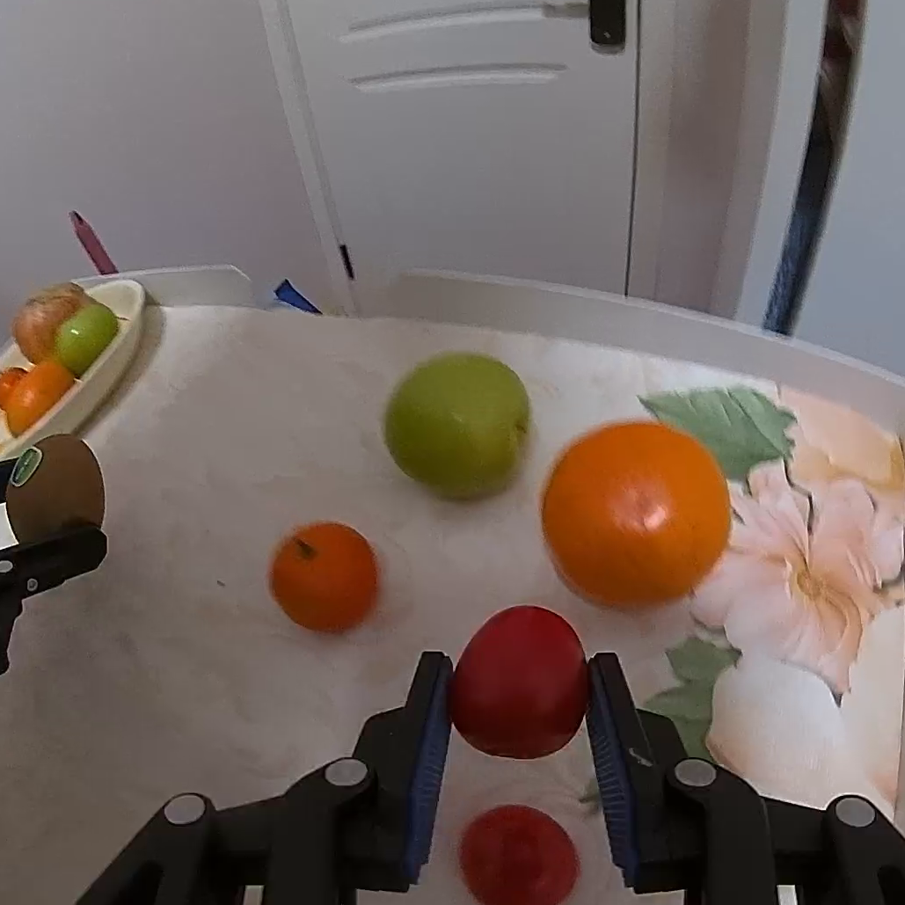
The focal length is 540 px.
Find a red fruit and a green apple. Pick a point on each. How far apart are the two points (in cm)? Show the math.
Red fruit: pixel (520, 682), depth ≈ 10.7 cm
Green apple: pixel (456, 416), depth ≈ 17.6 cm
Offset across the image ≈ 7.2 cm
Depth offset = 17.6 - 10.7 = 6.9 cm
Total distance = √(offset across the image² + depth offset²) = √(7.2² + 6.9²) = 10.0 cm
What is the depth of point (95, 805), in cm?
14.2
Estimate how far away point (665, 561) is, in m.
0.150
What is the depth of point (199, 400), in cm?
25.9
